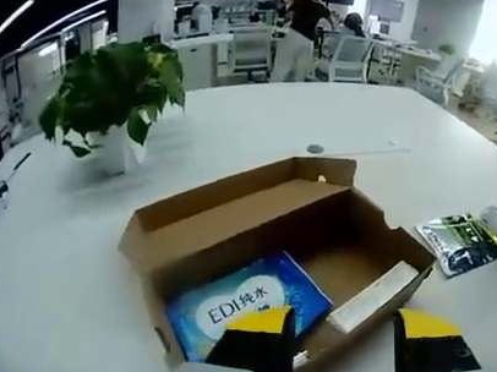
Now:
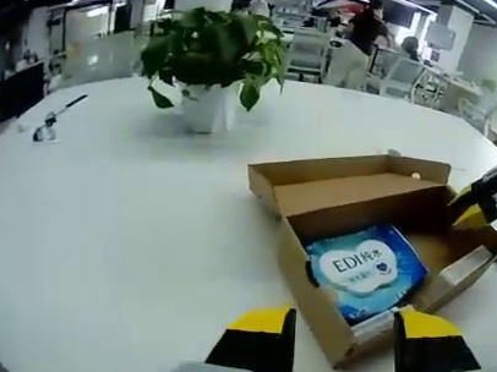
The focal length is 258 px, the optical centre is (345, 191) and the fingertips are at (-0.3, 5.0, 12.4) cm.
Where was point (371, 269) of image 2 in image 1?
[251, 315]
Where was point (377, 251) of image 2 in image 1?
[261, 290]
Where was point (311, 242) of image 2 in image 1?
[189, 290]
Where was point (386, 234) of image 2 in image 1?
[275, 265]
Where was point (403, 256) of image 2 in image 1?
[297, 289]
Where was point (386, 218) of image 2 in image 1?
[276, 245]
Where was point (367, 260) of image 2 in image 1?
[247, 303]
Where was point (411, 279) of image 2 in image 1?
[304, 320]
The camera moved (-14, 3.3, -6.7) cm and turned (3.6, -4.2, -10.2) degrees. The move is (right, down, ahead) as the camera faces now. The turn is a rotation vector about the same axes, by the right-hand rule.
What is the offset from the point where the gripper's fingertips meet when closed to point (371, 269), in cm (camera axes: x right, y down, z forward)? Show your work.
In image 1: (251, 315)
Lens distortion: too large to triangulate
Depth by eye ≈ 31.0 cm
Right of the camera ≈ 3.2 cm
Down from the camera ≈ 9.7 cm
From the fingertips = (right, down, depth) - fingertips = (3.2, 9.7, 31.0) - (-0.3, 5.0, 12.4) = (3.5, 4.7, 18.6) cm
Would the fingertips close on that exact spot? no
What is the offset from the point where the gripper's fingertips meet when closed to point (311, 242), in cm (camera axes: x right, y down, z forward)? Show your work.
In image 1: (189, 290)
Lens distortion: too large to triangulate
Depth by eye ≈ 31.5 cm
Right of the camera ≈ -4.3 cm
Down from the camera ≈ 6.4 cm
From the fingertips = (right, down, depth) - fingertips = (-4.3, 6.4, 31.5) - (-0.3, 5.0, 12.4) = (-4.0, 1.4, 19.1) cm
Would the fingertips close on that exact spot? no
